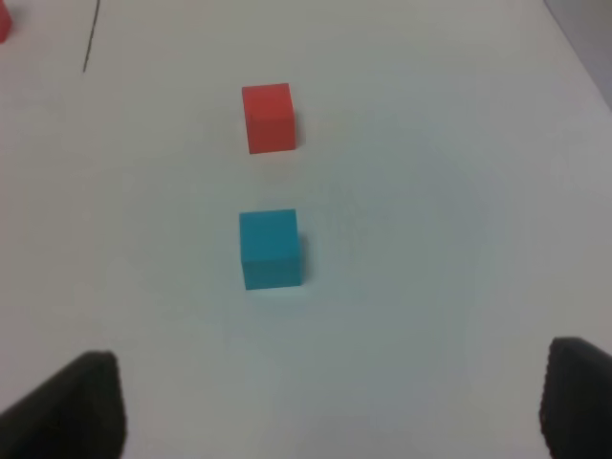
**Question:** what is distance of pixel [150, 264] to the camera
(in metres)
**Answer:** 0.44 m

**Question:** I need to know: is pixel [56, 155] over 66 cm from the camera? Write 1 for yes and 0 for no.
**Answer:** 0

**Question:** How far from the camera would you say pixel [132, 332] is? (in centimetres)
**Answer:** 41 cm

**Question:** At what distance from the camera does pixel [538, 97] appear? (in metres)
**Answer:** 0.57 m

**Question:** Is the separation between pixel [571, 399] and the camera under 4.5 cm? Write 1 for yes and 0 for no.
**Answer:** 0

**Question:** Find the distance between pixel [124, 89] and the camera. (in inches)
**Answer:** 22 in

